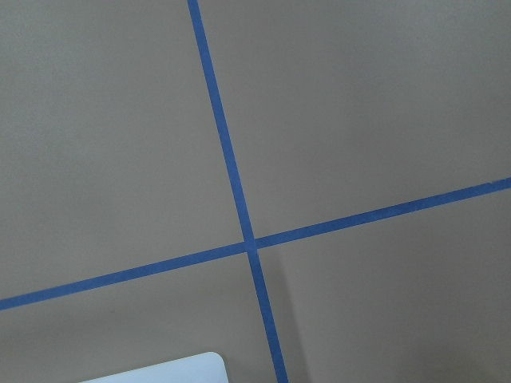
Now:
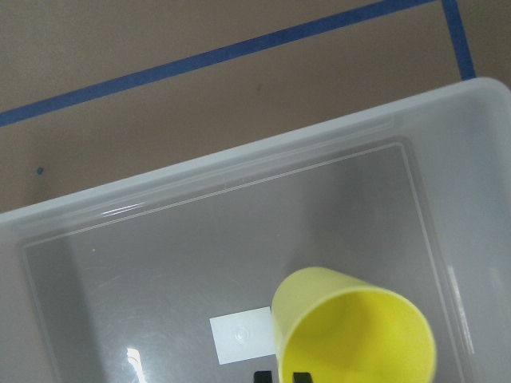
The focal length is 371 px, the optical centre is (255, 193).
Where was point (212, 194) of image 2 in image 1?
out of view
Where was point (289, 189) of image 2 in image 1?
out of view
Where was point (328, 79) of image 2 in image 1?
[167, 305]
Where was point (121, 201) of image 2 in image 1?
out of view
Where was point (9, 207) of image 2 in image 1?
out of view
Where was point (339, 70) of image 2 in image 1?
[175, 299]
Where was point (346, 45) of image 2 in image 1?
[180, 281]
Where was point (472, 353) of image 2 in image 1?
out of view
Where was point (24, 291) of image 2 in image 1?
out of view
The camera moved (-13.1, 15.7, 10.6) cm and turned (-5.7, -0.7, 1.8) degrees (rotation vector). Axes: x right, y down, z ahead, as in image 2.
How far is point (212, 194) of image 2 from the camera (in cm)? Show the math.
Same point in image 1: out of view, so can't triangulate
Depth by eye: about 27.0 cm
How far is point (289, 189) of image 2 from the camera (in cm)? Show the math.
Same point in image 1: out of view, so can't triangulate
Depth by eye: about 26.6 cm
